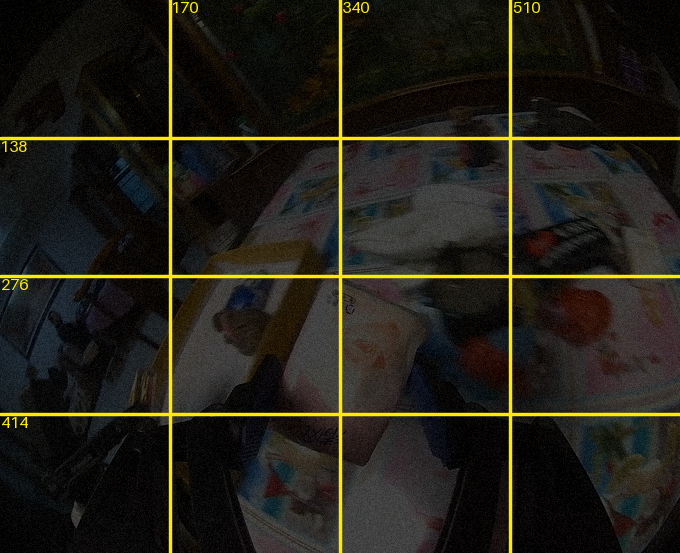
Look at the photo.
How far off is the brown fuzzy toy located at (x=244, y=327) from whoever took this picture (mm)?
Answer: About 292 millimeters.
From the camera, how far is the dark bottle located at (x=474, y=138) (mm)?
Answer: About 321 millimeters.
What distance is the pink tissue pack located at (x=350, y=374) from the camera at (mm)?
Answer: About 99 millimeters.
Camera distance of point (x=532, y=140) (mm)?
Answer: About 326 millimeters.
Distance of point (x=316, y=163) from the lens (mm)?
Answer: About 615 millimeters.
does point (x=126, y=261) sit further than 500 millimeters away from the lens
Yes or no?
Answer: Yes.
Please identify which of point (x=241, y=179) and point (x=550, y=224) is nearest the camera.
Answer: Point (x=550, y=224).
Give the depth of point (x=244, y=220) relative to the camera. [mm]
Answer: About 1744 millimeters.
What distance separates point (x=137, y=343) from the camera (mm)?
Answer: About 2310 millimeters.
